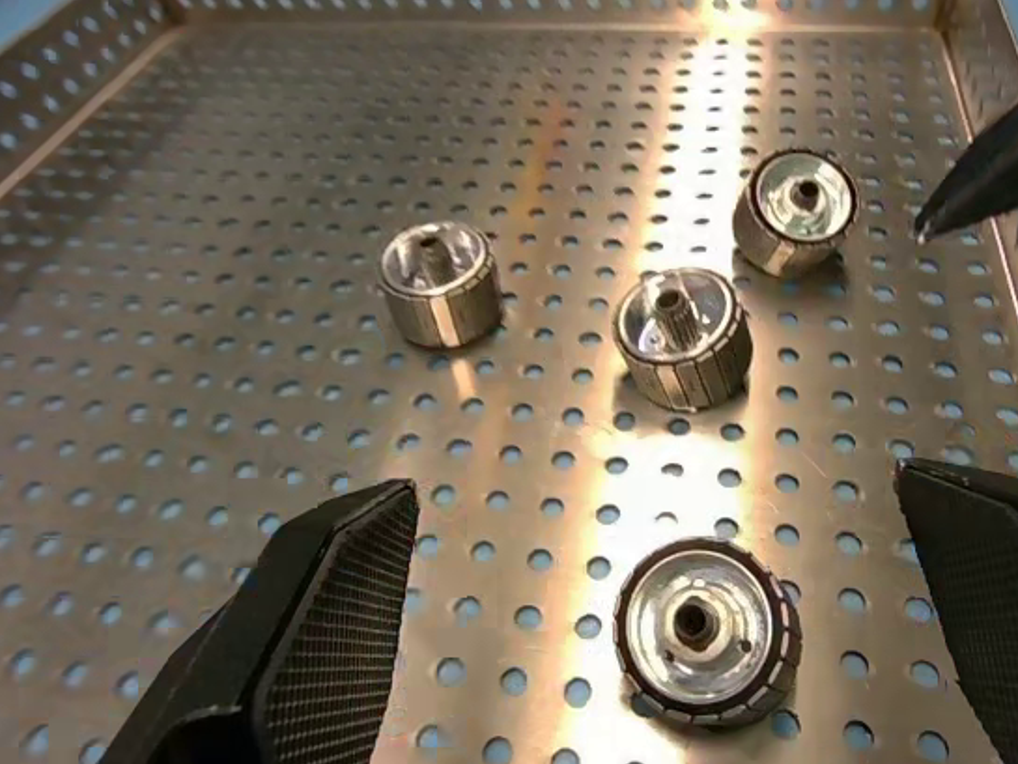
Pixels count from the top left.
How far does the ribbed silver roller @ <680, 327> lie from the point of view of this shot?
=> I'd estimate 21.4 centimeters.
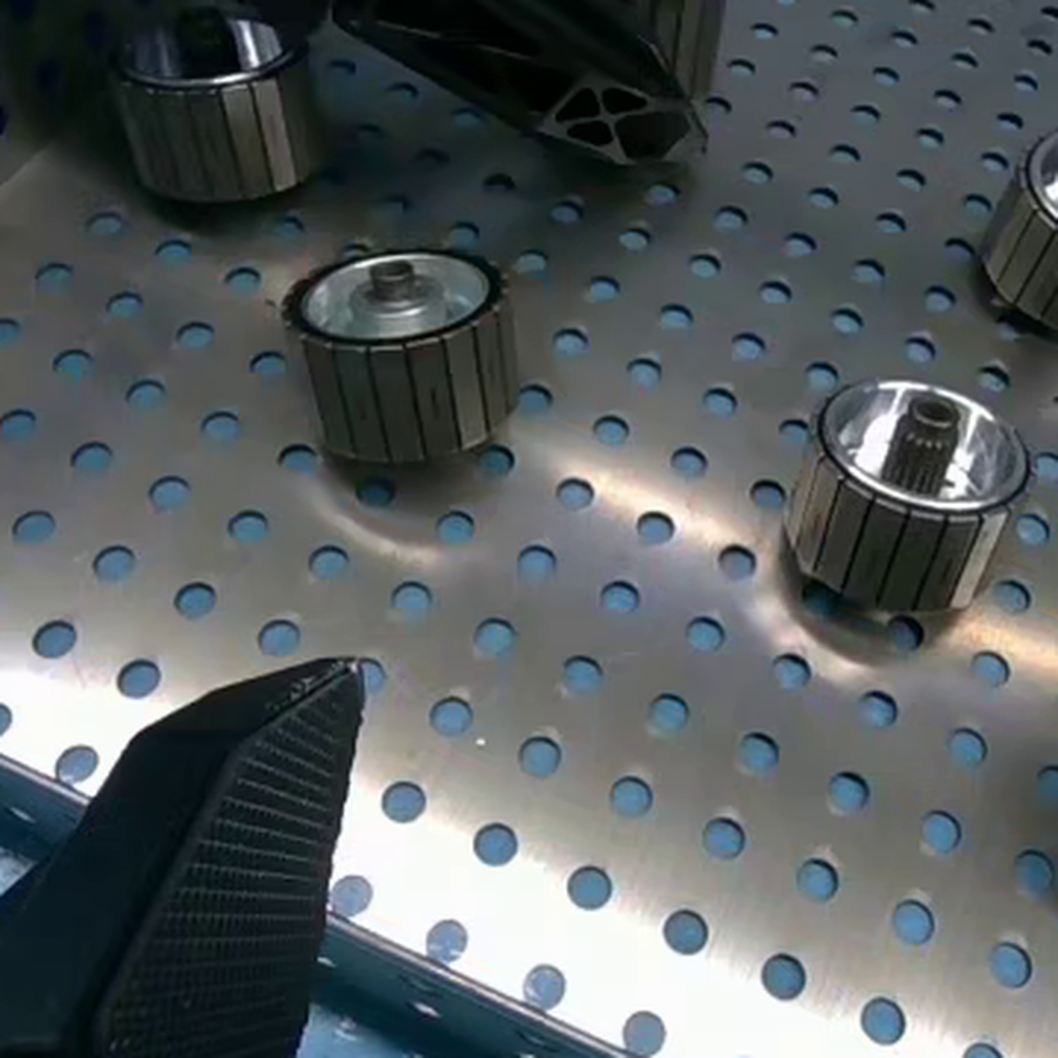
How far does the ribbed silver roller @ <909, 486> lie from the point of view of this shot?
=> I'd estimate 19.2 centimeters.
